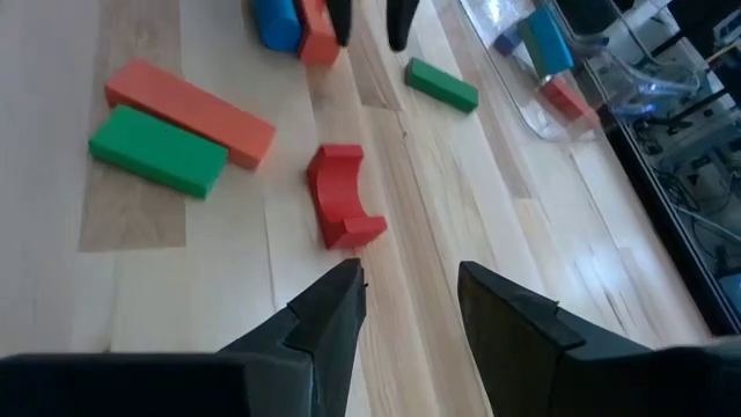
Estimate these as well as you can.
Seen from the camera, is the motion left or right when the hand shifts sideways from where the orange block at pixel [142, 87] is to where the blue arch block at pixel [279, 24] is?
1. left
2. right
2.
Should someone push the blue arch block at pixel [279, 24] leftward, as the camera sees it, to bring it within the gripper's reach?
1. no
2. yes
1.
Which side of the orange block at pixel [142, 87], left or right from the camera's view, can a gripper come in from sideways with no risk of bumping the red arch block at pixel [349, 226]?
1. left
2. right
1.
